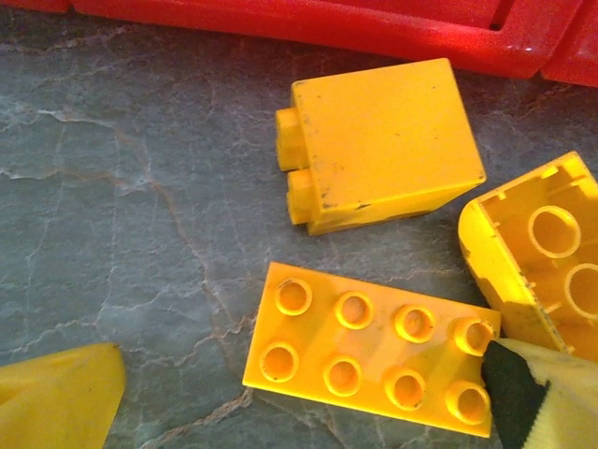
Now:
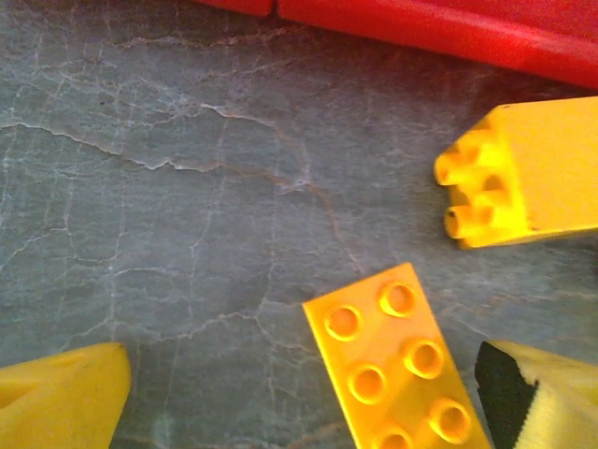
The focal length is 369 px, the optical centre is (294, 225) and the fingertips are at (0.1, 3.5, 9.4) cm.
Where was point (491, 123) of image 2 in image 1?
[293, 100]
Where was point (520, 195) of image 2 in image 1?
[315, 172]
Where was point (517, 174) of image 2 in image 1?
[311, 151]
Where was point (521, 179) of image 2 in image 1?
[315, 155]
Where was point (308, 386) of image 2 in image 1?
[151, 391]
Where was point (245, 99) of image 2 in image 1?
[84, 102]
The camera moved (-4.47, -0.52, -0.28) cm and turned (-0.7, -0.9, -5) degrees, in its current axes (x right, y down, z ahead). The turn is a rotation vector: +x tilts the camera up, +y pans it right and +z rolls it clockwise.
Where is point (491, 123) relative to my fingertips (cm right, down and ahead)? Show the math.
Match in image 1: (293, 100)
Lens distortion: small
Without the rotation = (293, 100) rotated by (0.7, 0.9, 5) degrees = (310, 96)
Disparity in x = 310 - 491 = -181 px
Pixels from centre = 310 - 294 = 16 px
Depth = (focal length * move right - pixels from centre * move ahead) / disparity = (369 * (-4.47) - 16 * (-0.28)) / (-181) = (-1649.43 - (-4.48)) / (-181) = -1644.95 / (-181) = 9.1 cm
Right of the camera = (x - centre x) * depth / focal length = (491 - 294) * 9.1 / 369 = 4.9 cm
Down from the camera = (y - centre y) * depth / focal length = (123 - 225) * 9.1 / 369 = -2.5 cm
Offset = (right, down, depth) - fingertips = (4.9, -2.5, 9.1) - (0.1, 3.5, 9.4) = (4.8, -6.0, -0.3) cm
Is that point where the fingertips would close? no
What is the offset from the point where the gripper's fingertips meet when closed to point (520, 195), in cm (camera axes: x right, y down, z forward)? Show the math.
Match in image 1: (315, 172)
Lens distortion: small
Without the rotation = (315, 172) rotated by (0.7, 0.9, 5) degrees = (326, 170)
Disparity in x = 326 - 520 = -194 px
Pixels from centre = 326 - 294 = 32 px
Depth = (focal length * move right - pixels from centre * move ahead) / disparity = (369 * (-4.47) - 32 * (-0.28)) / (-194) = (-1649.43 - (-8.96)) / (-194) = -1640.47 / (-194) = 8.5 cm
Right of the camera = (x - centre x) * depth / focal length = (520 - 294) * 8.5 / 369 = 5.2 cm
Down from the camera = (y - centre y) * depth / focal length = (195 - 225) * 8.5 / 369 = -0.7 cm
Offset = (right, down, depth) - fingertips = (5.2, -0.7, 8.5) - (0.1, 3.5, 9.4) = (5.1, -4.2, -0.9) cm
Is that point where the fingertips would close? no
